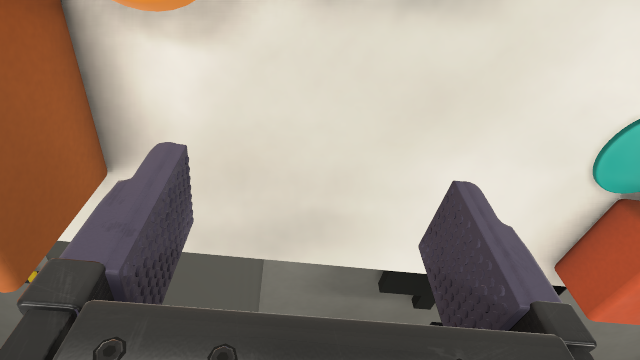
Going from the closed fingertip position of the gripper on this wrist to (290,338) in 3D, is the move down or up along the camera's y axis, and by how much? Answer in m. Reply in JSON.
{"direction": "down", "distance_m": 0.020}

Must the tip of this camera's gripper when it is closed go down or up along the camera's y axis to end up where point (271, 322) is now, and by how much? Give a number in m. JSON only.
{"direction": "down", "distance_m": 0.018}

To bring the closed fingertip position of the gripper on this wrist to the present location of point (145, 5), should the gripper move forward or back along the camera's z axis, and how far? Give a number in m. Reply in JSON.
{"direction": "forward", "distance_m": 0.072}

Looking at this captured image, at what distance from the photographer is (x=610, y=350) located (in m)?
2.532

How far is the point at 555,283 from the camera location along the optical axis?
0.479 metres

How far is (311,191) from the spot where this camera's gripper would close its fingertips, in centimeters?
23.2

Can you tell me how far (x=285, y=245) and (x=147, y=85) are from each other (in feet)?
0.761

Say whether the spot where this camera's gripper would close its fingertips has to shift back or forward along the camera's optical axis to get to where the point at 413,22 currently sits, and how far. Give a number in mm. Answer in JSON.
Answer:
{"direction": "forward", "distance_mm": 128}

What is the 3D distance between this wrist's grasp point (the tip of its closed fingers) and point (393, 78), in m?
0.192

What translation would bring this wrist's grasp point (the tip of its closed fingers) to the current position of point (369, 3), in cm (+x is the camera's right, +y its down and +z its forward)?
(3.8, -13.9, 11.9)

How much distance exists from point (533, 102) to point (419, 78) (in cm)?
10.9

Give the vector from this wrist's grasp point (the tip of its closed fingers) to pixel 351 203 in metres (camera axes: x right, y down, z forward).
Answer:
(0.036, 0.018, 0.244)

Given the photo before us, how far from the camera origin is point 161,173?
0.100 meters

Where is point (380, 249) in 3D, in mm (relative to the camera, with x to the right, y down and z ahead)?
(76, 87, 425)

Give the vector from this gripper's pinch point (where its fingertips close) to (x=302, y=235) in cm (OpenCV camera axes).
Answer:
(-2.0, 5.8, 27.5)

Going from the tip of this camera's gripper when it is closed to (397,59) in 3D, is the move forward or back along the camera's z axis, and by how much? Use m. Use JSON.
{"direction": "forward", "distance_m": 0.145}

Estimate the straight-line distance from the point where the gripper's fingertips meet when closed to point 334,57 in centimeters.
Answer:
18.0

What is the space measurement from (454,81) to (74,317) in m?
0.298

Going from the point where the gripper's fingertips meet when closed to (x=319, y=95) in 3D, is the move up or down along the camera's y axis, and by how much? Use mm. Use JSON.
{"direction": "up", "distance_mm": 82}

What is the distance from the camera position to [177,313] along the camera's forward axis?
2.40 inches
